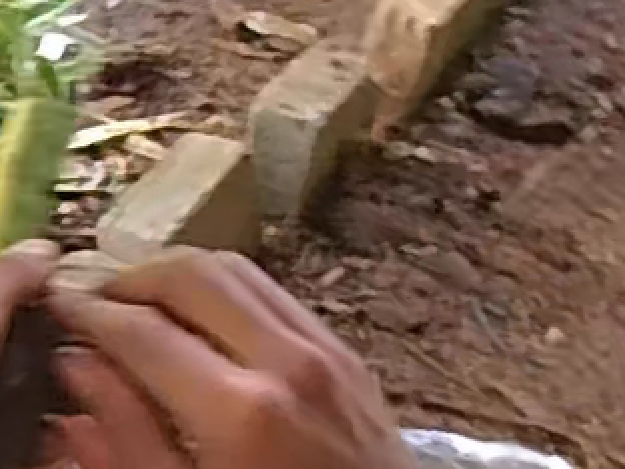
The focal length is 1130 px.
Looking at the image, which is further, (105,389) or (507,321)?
(507,321)

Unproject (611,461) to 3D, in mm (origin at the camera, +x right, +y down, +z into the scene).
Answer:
(266, 207, 1099)

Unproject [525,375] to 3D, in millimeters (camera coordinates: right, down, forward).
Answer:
(204, 139, 1172)

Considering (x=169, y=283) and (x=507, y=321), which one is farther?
(x=507, y=321)

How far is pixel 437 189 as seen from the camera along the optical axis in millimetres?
1356

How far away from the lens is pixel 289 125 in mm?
1204

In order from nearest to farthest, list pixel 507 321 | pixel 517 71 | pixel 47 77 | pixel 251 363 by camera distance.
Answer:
pixel 251 363
pixel 47 77
pixel 507 321
pixel 517 71

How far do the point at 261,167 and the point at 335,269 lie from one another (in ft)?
0.445

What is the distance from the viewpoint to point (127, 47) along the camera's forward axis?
1.504 meters

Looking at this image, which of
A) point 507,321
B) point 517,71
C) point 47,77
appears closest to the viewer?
point 47,77

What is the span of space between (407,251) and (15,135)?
34.86 inches

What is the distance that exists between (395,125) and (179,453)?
115.9 centimetres

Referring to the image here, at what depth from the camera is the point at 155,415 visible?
0.329 m

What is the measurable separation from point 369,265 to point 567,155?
0.372m

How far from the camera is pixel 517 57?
5.233 feet

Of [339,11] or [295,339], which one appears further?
[339,11]

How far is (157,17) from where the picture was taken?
1630 mm

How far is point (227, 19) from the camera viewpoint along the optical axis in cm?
161.7

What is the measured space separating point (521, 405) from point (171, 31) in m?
0.766

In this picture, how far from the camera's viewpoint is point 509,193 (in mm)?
1404

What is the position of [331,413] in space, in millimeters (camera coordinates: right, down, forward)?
(5, 51, 327)

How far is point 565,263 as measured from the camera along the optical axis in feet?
4.325

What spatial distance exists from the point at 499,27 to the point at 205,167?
71.0cm
